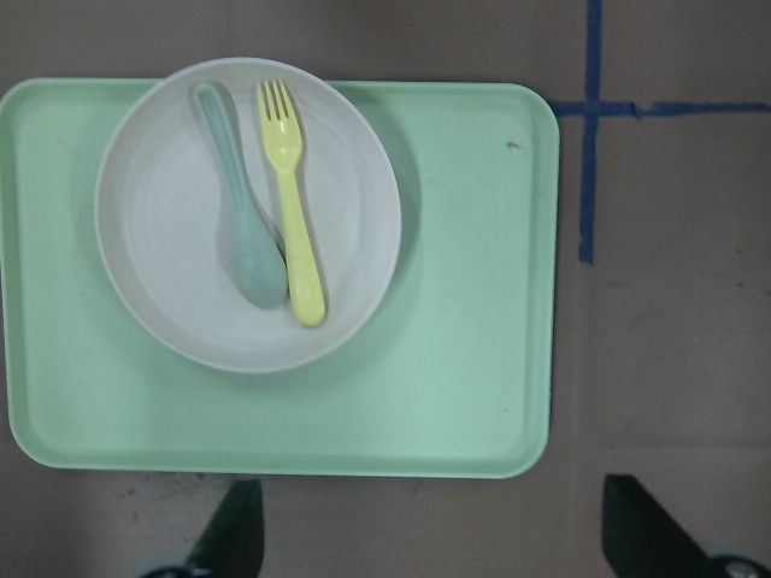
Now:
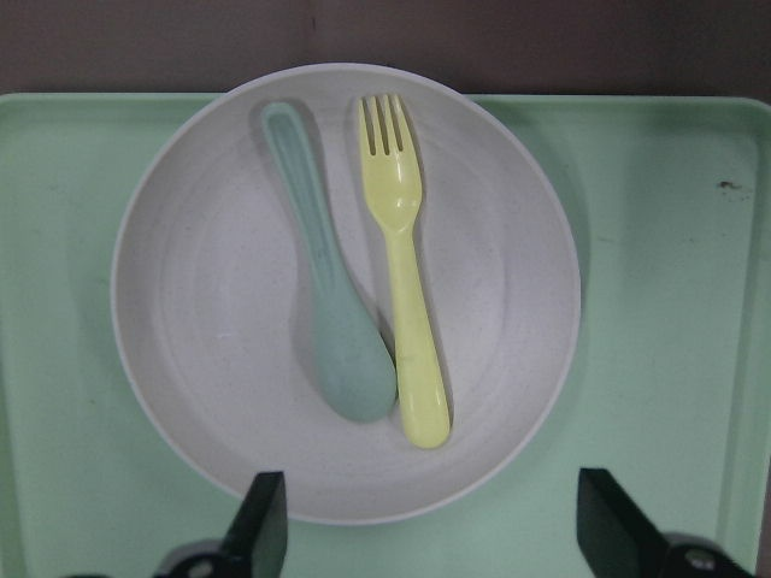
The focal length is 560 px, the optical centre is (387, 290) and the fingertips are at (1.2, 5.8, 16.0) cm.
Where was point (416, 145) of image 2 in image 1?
[297, 114]
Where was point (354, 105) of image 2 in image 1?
[256, 86]
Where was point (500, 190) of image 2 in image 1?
[353, 145]
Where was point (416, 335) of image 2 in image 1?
[299, 243]
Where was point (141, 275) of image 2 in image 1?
[115, 199]
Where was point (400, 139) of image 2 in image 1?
[286, 109]
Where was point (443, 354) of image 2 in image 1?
[320, 260]
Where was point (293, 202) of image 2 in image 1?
[216, 151]
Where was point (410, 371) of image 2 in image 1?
[295, 268]
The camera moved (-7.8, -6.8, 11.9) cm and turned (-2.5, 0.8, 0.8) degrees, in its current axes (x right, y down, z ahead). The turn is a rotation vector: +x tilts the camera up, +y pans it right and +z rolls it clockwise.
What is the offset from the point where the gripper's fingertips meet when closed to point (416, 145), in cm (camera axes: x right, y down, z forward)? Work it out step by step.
In image 1: (297, 114)
Lens distortion: small
Without the rotation = (297, 114) rotated by (2.5, -0.8, -0.8) degrees = (285, 88)
Shift in x = 285 − 416 = -131 px
Pixels from centre = 285 − 387 = -102 px
Depth = (focal length × move right − pixels from centre × move ahead) / shift = (560 × (-7.8) − (-102) × 11.9) / (-131) = (-4368 − (-1213.8)) / (-131) = -3154.2 / (-131) = 24.1 cm
Right of the camera = (x − centre x) × depth / focal length = (416 − 387) × 24.1 / 560 = 1.2 cm
Down from the camera = (y − centre y) × depth / focal length = (145 − 290) × 24.1 / 560 = -6.2 cm
Offset = (right, down, depth) − fingertips = (1.2, -6.2, 24.1) − (1.2, 5.8, 16.0) = (0.0, -12.0, 8.1) cm
Between the fingers? no
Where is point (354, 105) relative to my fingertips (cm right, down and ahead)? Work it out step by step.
In image 1: (256, 86)
Lens distortion: small
Without the rotation = (256, 86) rotated by (2.5, -0.8, -0.8) degrees = (242, 59)
Shift in x = 242 − 354 = -112 px
Pixels from centre = 242 − 387 = -145 px
Depth = (focal length × move right − pixels from centre × move ahead) / shift = (560 × (-7.8) − (-145) × 11.9) / (-112) = (-4368 − (-1725.5)) / (-112) = -2642.5 / (-112) = 23.6 cm
Right of the camera = (x − centre x) × depth / focal length = (354 − 387) × 23.6 / 560 = -1.4 cm
Down from the camera = (y − centre y) × depth / focal length = (105 − 290) × 23.6 / 560 = -7.8 cm
Offset = (right, down, depth) − fingertips = (-1.4, -7.8, 23.6) − (1.2, 5.8, 16.0) = (-2.6, -13.6, 7.6) cm
Between the fingers? no
